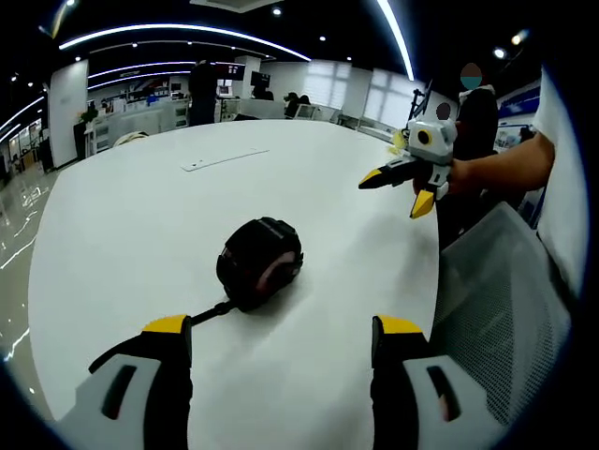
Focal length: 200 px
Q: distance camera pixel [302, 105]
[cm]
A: 365.4 cm
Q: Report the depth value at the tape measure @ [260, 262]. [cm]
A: 15.7 cm
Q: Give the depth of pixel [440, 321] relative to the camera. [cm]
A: 20.7 cm
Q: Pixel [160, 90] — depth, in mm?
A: 3827 mm
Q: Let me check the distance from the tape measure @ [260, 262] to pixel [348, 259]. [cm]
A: 16.4 cm
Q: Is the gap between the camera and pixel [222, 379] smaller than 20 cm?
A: Yes
